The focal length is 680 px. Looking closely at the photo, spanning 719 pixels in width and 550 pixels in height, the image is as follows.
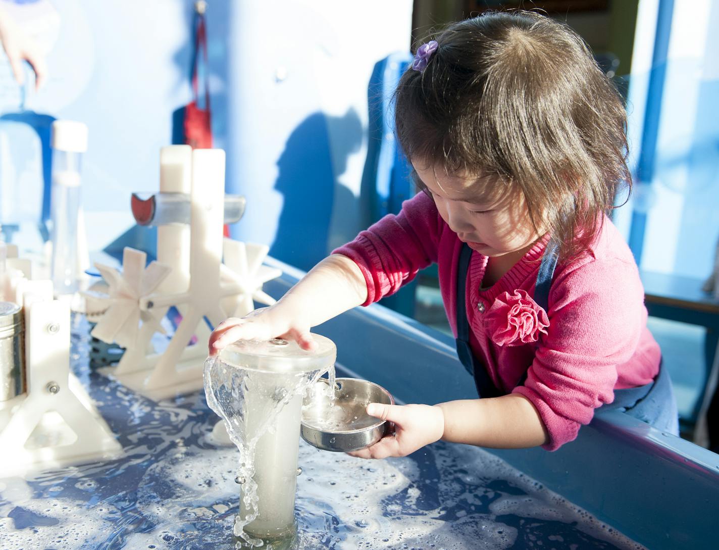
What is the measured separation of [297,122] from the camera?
1.64m

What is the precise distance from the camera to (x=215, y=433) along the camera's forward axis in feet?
3.03

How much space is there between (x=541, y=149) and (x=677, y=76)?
1818mm

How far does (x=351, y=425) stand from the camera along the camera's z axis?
71 centimetres

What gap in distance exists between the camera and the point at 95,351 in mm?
1137

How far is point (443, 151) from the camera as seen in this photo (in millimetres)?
677

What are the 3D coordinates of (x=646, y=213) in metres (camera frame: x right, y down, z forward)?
(0.99, -0.21, 2.35)

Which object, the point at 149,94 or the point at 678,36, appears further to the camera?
the point at 678,36

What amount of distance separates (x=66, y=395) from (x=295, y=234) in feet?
2.91

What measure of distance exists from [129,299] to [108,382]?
0.47 feet

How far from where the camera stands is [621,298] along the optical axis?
2.51 ft

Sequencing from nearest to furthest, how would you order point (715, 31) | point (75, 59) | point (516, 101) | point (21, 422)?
1. point (516, 101)
2. point (21, 422)
3. point (75, 59)
4. point (715, 31)

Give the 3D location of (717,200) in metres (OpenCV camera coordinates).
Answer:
(1.18, -0.25, 2.23)

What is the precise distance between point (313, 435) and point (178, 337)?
18.4 inches

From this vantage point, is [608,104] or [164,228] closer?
[608,104]

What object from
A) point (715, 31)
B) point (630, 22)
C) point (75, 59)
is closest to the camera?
point (75, 59)

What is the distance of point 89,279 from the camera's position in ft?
4.49

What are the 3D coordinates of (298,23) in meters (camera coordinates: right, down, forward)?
(-0.15, -0.59, 1.60)

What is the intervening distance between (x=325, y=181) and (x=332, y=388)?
3.37 feet

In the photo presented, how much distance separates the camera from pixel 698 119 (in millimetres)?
2188

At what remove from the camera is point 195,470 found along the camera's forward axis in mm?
838

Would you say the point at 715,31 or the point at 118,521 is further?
the point at 715,31

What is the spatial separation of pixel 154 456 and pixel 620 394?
2.05 ft
